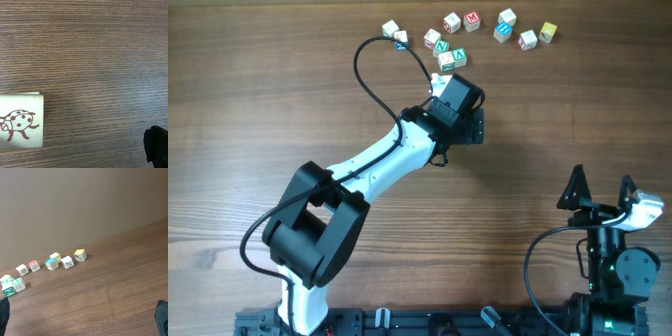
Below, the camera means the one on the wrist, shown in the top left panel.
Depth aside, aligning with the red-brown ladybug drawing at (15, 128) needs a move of 0.029 meters left and 0.005 meters up.
